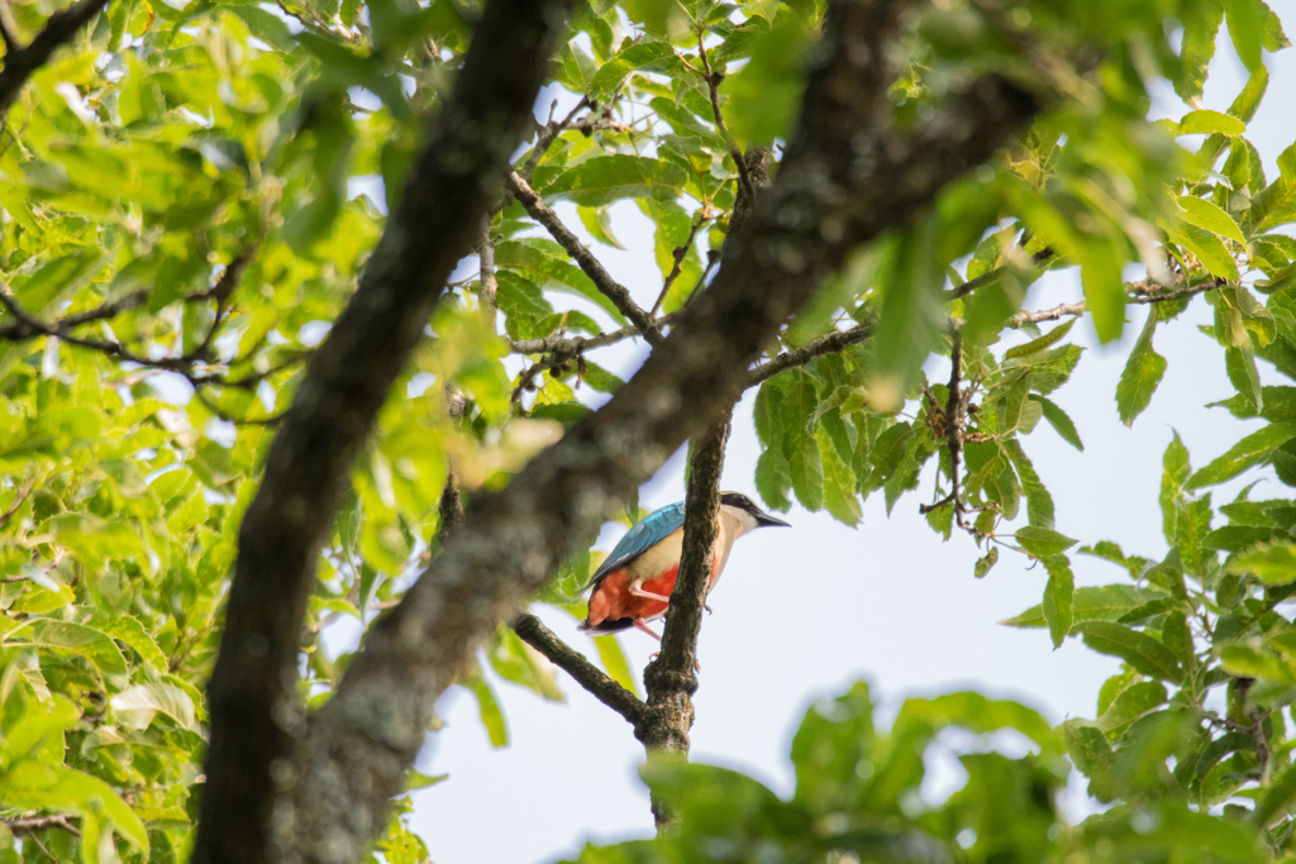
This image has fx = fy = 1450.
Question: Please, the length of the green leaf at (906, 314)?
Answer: 93 mm

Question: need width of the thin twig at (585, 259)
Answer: 13 mm

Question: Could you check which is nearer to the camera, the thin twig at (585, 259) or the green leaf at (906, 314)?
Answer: The green leaf

